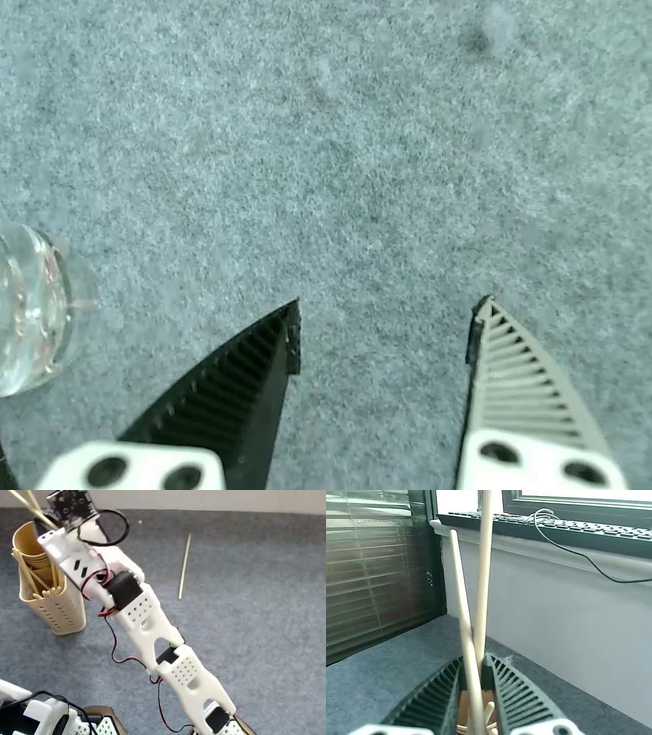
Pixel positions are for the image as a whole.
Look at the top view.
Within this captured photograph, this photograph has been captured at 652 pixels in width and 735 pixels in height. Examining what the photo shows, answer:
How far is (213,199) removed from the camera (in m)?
0.182

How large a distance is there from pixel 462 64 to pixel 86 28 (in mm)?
164

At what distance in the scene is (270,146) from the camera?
18.1cm

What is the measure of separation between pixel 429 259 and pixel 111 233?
127mm

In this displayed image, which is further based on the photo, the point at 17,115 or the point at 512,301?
the point at 17,115

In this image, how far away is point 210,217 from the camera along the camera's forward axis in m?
0.181

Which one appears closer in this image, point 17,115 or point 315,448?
point 315,448

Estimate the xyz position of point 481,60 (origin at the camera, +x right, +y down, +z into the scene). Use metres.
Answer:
(0.058, -0.068, 0.171)

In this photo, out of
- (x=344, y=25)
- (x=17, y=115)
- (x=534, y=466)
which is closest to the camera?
(x=534, y=466)

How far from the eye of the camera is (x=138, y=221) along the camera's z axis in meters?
0.186

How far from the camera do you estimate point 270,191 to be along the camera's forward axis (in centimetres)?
17.8

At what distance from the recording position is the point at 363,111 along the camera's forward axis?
176mm

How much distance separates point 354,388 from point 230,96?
0.406 feet

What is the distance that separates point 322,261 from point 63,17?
16.6 centimetres

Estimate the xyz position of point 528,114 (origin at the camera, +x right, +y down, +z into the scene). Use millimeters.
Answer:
(72, -47, 164)

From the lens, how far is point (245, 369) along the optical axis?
10.5 cm

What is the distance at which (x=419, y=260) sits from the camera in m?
0.163
